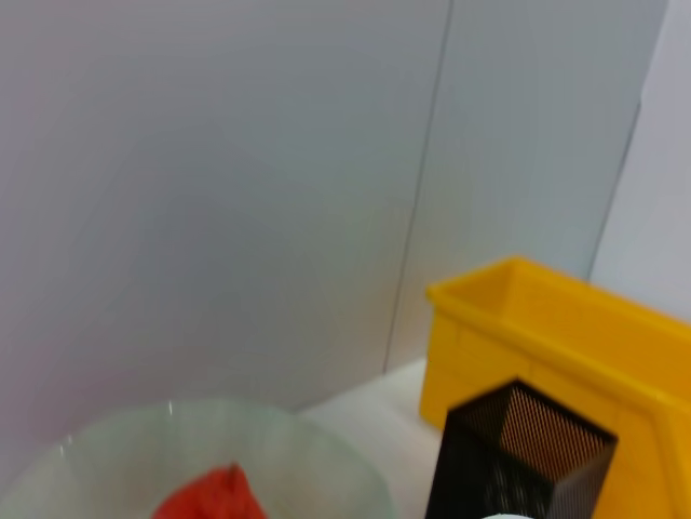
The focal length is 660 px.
Between the spot at column 25, row 50 and the spot at column 516, row 76, the greater distance from the camera belongs to the spot at column 516, row 76.
In camera coordinates, the spot at column 504, row 263 has a depth of 59 cm.
The distance of the spot at column 148, row 249 from the spot at column 604, row 451 is about 28 cm.
The z-distance from the camera to the spot at column 202, row 79 is 37 cm.
The z-distance from the camera to the spot at column 604, row 451 is 37 cm.
The distance between the lens and the spot at column 148, row 249 is 39 cm.
In this image, the depth of the spot at column 538, row 35 is roughly 59 cm.
